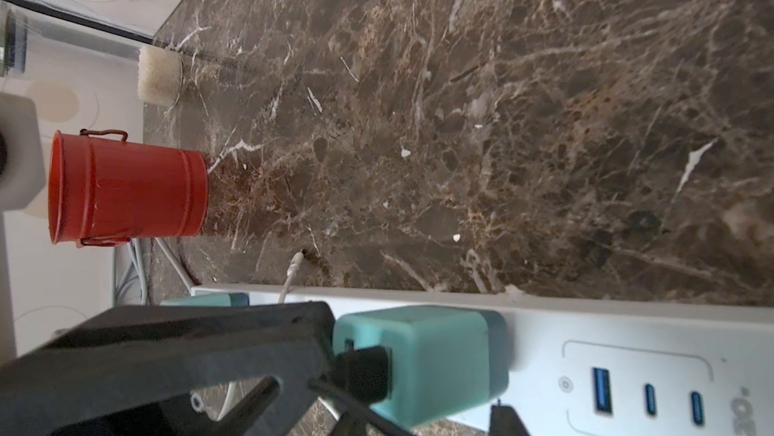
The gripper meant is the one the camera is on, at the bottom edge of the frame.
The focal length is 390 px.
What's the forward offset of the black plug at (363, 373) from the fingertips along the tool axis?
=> 13mm
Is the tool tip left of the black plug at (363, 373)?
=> no
